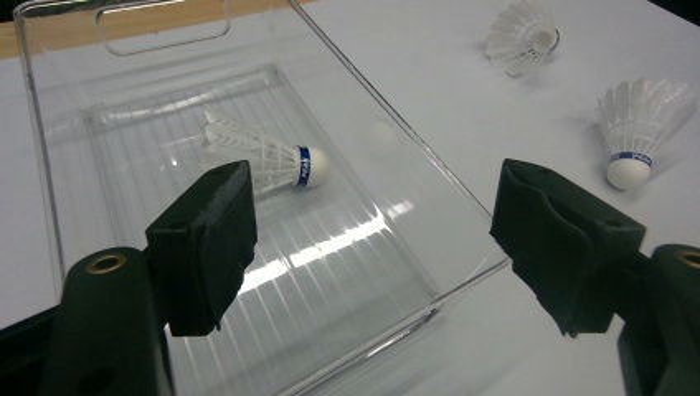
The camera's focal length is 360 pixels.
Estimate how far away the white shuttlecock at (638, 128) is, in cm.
26.5
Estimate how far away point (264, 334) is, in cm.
18.6
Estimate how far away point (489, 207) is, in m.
0.253
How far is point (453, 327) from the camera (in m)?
0.200
